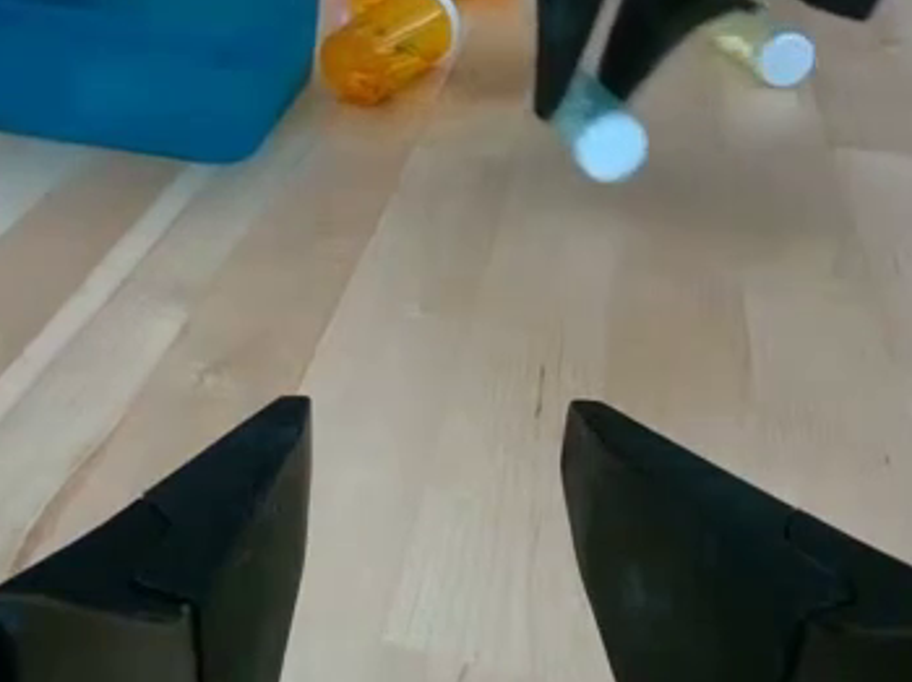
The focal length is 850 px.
- Would the orange bottle located at (394, 40) go between two walls 2 cm apart?
A. No B. Yes
- A
- how long is the thing, the orange bottle located at (394, 40)
A. 15.1 cm B. 7.8 cm
- B
- In this image, which is closer: the blue bin or the orange bottle located at (394, 40)?
A. the blue bin B. the orange bottle
- A
